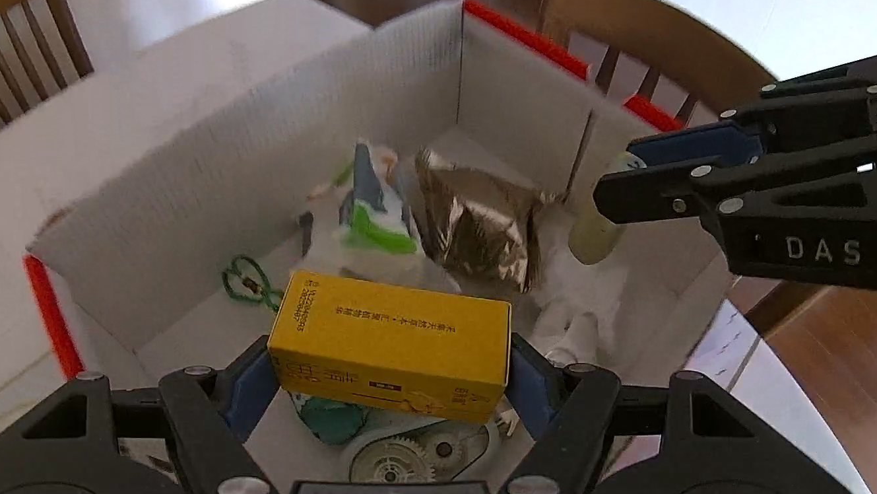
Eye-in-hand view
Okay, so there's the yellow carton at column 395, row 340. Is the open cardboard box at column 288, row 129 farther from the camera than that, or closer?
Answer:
farther
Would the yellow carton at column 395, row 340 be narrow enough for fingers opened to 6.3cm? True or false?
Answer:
true
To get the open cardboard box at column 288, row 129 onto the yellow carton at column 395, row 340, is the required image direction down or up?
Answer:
down
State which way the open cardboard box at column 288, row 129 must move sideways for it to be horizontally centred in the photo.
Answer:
right
